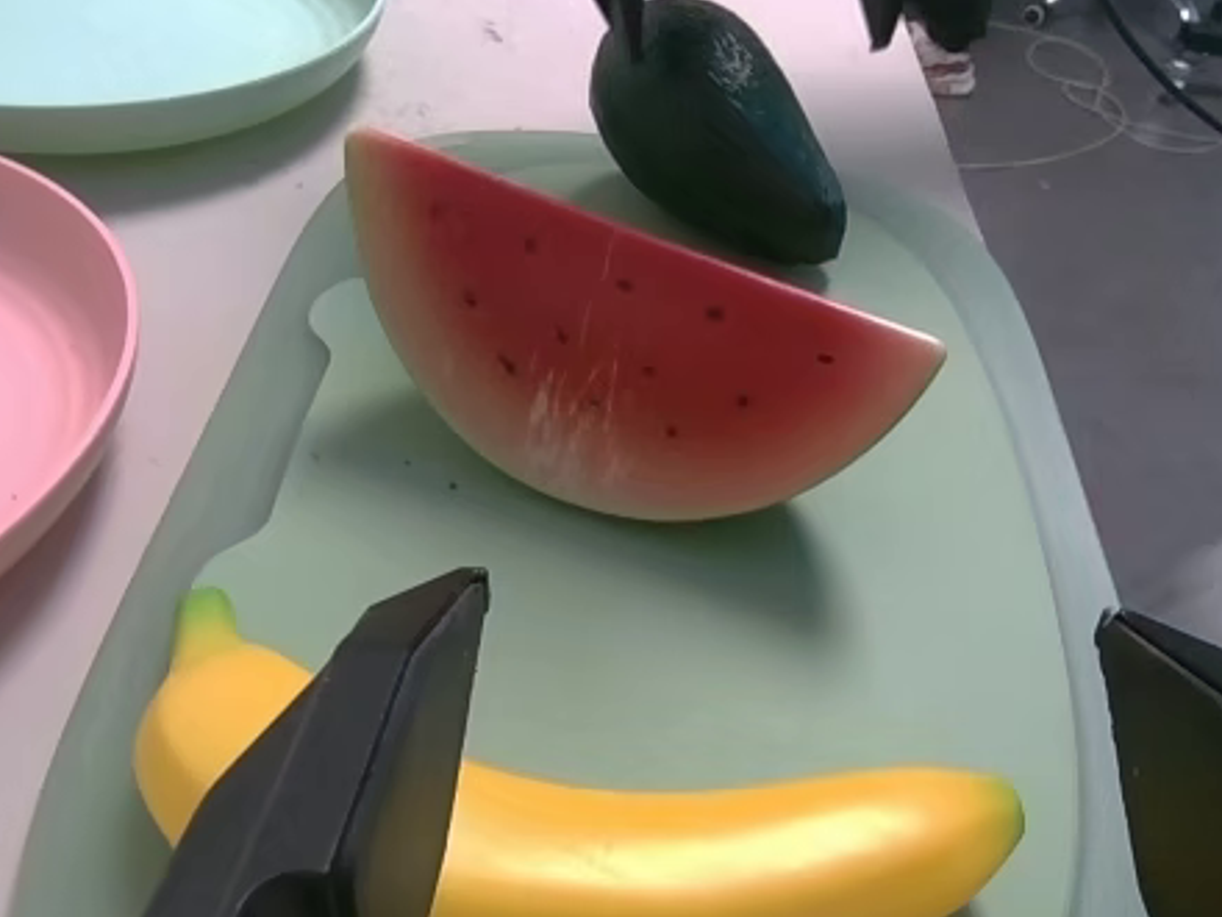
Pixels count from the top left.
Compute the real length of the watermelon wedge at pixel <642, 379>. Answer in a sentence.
From one end to the other, the watermelon wedge at pixel <642, 379> is roughly 11.6 cm.
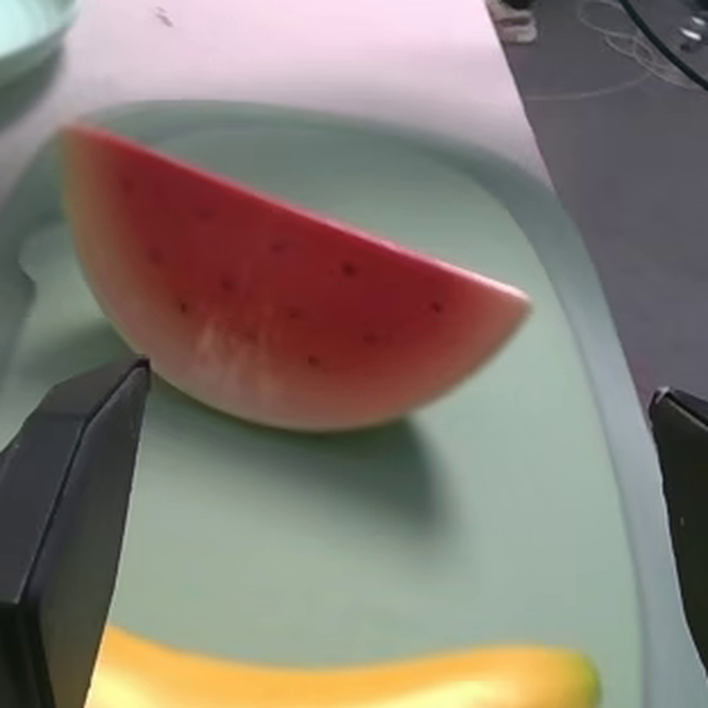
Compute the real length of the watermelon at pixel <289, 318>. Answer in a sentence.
From one end to the other, the watermelon at pixel <289, 318> is roughly 11.3 cm.
